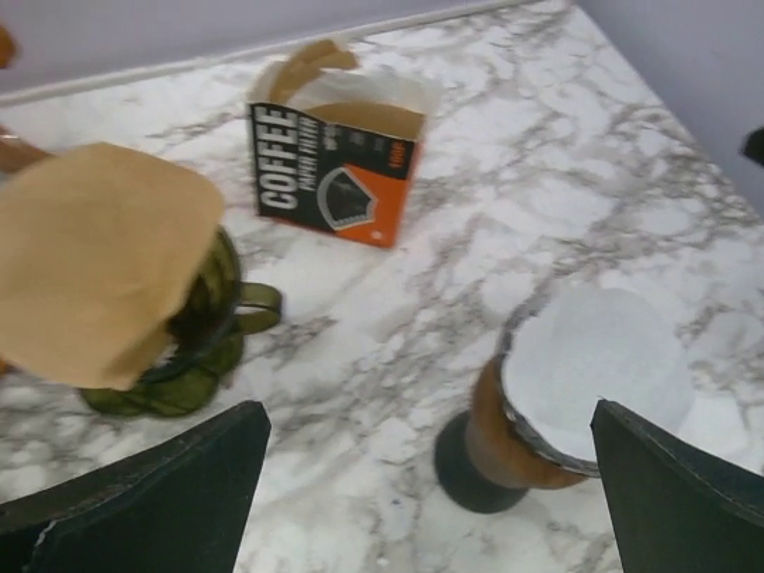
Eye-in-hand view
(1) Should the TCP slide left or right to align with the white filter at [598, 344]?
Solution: right
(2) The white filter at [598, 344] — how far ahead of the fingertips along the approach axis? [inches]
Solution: 4.3 in
